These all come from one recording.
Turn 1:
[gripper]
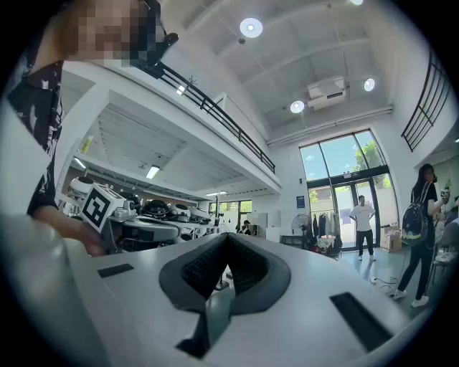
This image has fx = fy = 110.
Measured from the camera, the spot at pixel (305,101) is 342 centimeters away.
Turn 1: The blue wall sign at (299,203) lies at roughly 396 centimeters from the camera.
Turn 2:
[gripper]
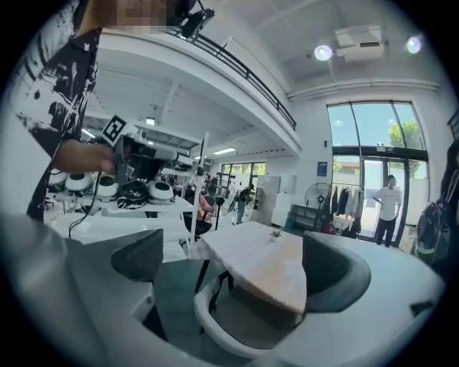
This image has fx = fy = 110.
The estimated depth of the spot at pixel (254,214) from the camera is 417 centimeters.
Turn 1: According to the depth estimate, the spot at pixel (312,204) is 373 centimeters from the camera.
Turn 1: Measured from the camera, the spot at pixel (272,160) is 530 centimeters away.
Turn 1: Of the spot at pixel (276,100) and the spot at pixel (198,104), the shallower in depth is the spot at pixel (198,104).
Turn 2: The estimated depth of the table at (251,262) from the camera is 49 centimeters.
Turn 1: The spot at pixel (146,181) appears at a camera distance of 111 centimeters.
